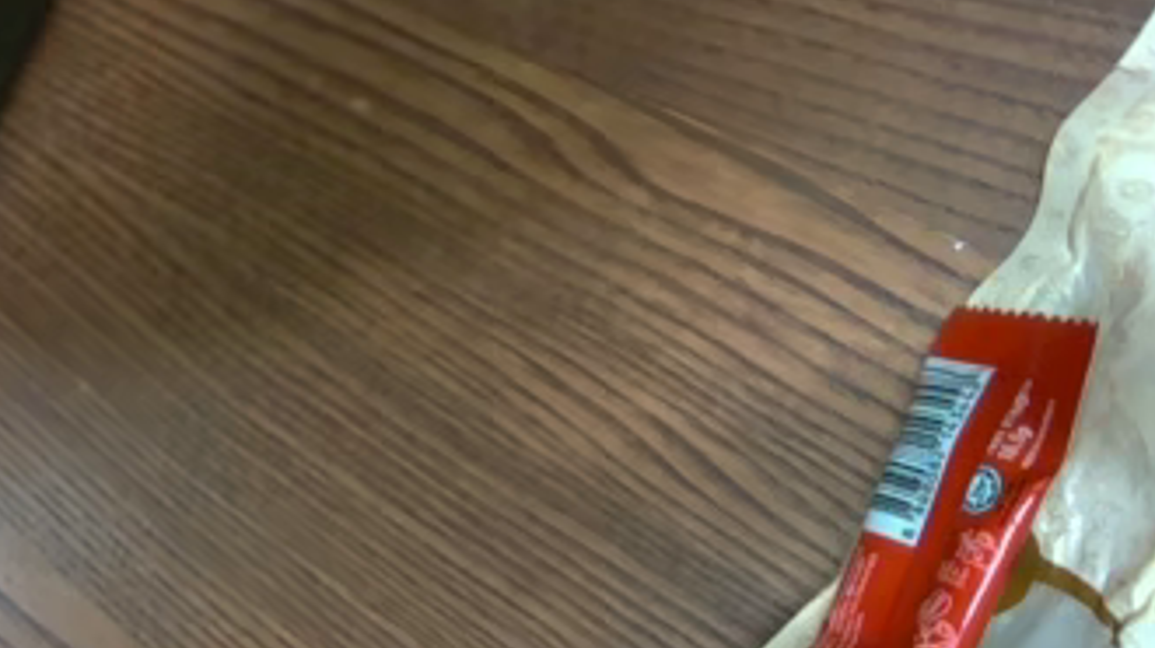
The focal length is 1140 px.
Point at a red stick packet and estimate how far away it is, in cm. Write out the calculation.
Pixel: (981, 446)
Endpoints: (842, 585), (979, 640)
Apparent size = sqrt((979 - 842)^2 + (640 - 585)^2) = 148 px
Real size: about 2.5 cm
Distance from the camera = focal length * real size / apparent size = 1140 * 2.5 / 148 = 19.3 cm
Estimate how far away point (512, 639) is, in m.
0.233
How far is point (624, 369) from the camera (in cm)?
22.8
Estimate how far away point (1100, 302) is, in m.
0.180
